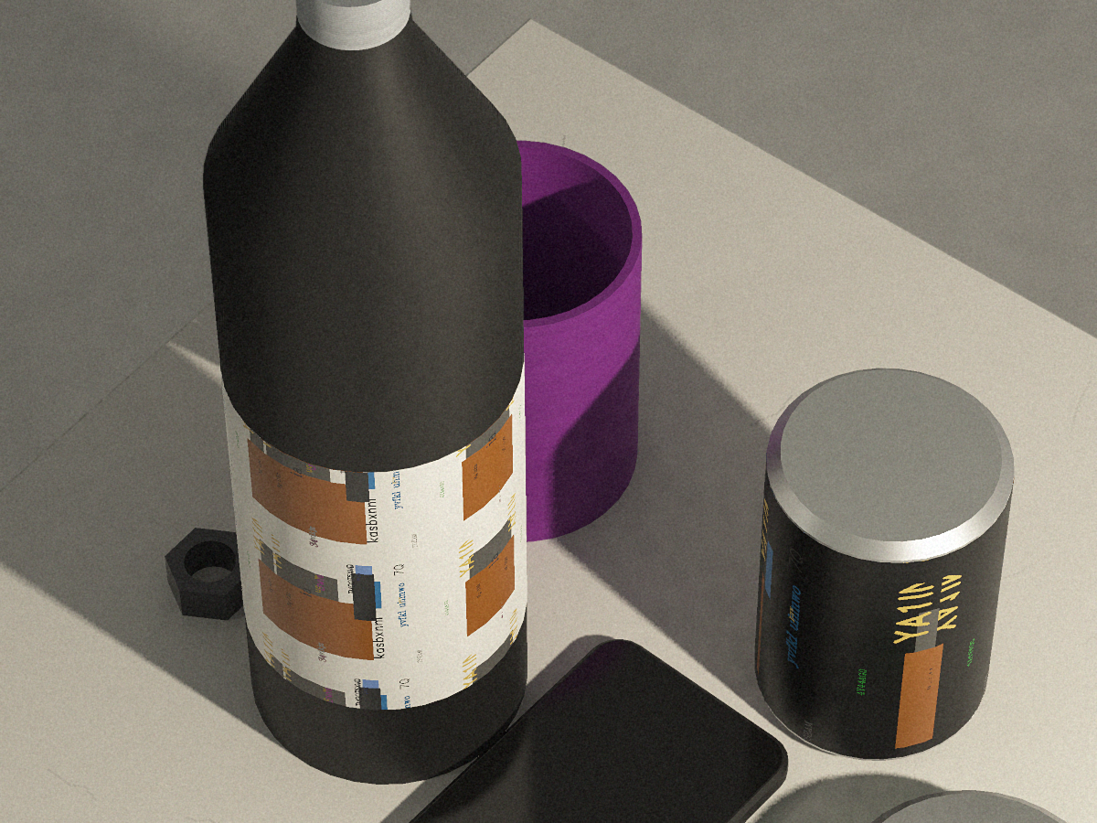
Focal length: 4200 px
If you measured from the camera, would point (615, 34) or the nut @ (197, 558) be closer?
The nut @ (197, 558)

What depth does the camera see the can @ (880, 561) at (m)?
1.23 m

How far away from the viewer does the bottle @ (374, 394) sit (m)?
1.16 m

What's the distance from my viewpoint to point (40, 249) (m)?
2.52 m

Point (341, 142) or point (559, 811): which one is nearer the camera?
Point (341, 142)

